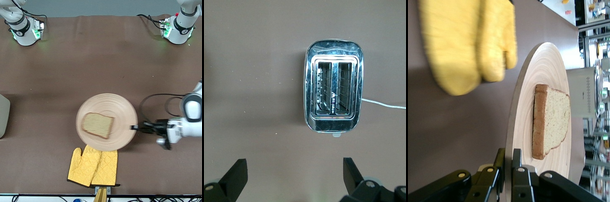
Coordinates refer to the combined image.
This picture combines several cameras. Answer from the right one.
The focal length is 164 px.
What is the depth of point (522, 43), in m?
0.516
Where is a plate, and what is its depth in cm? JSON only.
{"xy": [547, 76], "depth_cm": 25.9}
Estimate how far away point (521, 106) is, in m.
0.202
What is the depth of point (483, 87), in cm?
36.0
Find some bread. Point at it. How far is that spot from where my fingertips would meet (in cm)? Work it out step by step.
Where the fingertips would meet: at (509, 164), depth ≈ 16.4 cm
Bread: at (552, 120), depth ≈ 24.7 cm
Ahead = object depth − fingertip depth = 24.7 − 16.4 = 8.3 cm
Right of the fingertips ≈ 6.0 cm
Down from the fingertips ≈ -3.5 cm
Distance = √(ahead² + right² + down²) = √(8.3² + 6.0² + (-3.5)²) = 10.8 cm
